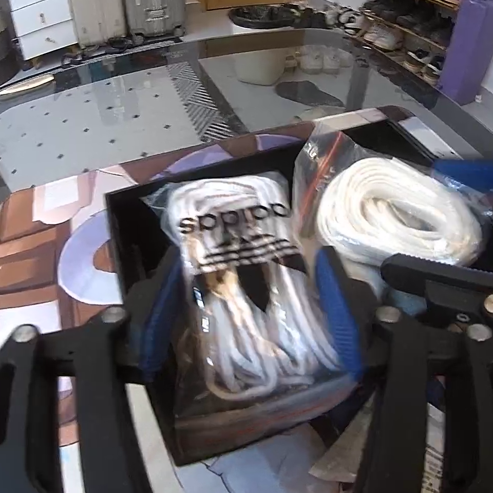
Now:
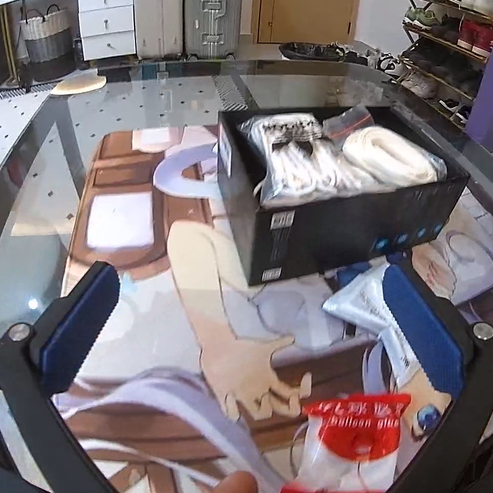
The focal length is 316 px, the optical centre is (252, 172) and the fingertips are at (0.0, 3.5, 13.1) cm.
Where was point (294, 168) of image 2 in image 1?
[234, 343]
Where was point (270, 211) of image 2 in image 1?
[187, 437]
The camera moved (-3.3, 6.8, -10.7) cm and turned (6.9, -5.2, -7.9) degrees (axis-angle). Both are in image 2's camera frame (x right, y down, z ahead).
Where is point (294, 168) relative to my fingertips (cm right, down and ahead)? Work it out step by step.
In image 1: (234, 343)
Lens distortion: noticeable, but triangulation still works here
With the camera's turn undone = (234, 343) rotated by (-6.9, 5.2, 7.9) degrees = (235, 392)
Disparity in y = 392 − 168 = 224 px
Pixels from centre = 392 − 172 = 220 px
Depth = (focal length × move down − pixels from centre × move ahead) ÷ disparity = (316 × 6.8 − 220 × (-10.7)) ÷ 224 = (2148.8 − (-2354)) ÷ 224 = 4502.8 ÷ 224 = 20.1 cm
Right of the camera = (x − centre x) × depth ÷ focal length = (294 − 252) × 20.1 ÷ 316 = 2.7 cm
Down from the camera = (y − centre y) × depth ÷ focal length = (168 − 172) × 20.1 ÷ 316 = -0.3 cm
From the fingertips = (right, down, depth) − fingertips = (2.7, -0.3, 20.1) − (0.0, 3.5, 13.1) = (2.7, -3.8, 7.0) cm
Between the fingers? no
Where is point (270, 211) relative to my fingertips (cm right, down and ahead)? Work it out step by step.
In image 1: (187, 437)
Lens distortion: too large to triangulate
Depth by eye ≈ 16.4 cm
Right of the camera = (x − centre x) × depth ÷ focal length = (270 − 252) × 16.4 ÷ 316 = 0.9 cm
Down from the camera = (y − centre y) × depth ÷ focal length = (211 − 172) × 16.4 ÷ 316 = 2.0 cm
From the fingertips = (right, down, depth) − fingertips = (0.9, 2.0, 16.4) − (0.0, 3.5, 13.1) = (0.9, -1.5, 3.3) cm
Between the fingers? no
